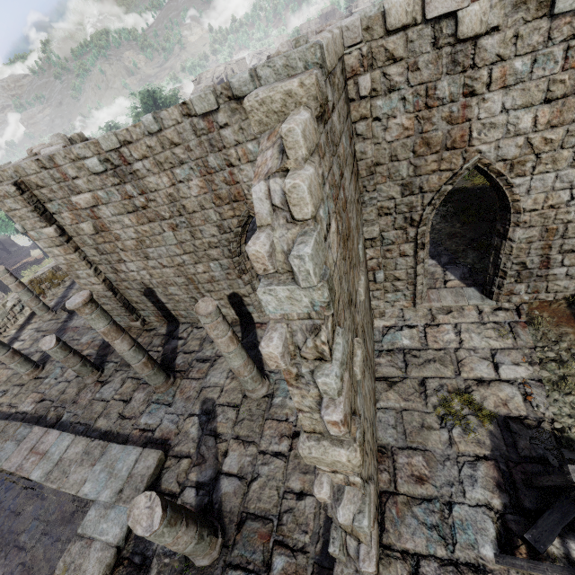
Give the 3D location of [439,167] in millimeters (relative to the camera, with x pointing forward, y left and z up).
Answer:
(5957, -3155, 2485)

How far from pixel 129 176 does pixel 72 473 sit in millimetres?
8095

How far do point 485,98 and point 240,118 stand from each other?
4.69 meters

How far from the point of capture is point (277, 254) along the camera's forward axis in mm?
2947

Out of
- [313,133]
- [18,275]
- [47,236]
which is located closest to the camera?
[313,133]

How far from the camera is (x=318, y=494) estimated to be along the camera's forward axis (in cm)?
396

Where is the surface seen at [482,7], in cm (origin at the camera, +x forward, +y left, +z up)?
(432, -294, 421)

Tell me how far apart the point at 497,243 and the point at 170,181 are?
8.48 m

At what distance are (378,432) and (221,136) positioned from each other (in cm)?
762

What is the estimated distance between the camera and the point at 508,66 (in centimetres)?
476

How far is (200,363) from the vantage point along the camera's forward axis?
32.3 ft

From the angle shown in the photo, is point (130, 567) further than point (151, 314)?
No

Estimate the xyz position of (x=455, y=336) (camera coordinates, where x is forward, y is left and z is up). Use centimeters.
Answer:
(763, -445, -130)

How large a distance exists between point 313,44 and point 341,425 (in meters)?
4.10

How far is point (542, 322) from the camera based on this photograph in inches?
283

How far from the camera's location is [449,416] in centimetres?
629

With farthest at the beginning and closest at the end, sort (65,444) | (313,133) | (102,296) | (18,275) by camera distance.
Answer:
(18,275) → (102,296) → (65,444) → (313,133)

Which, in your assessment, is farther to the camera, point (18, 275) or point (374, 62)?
point (18, 275)

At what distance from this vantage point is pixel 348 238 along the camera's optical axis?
175 inches

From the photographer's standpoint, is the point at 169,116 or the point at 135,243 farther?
the point at 135,243

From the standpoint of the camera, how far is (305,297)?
9.23 ft

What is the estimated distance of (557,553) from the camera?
4.45 m

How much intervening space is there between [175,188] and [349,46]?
5.17 m
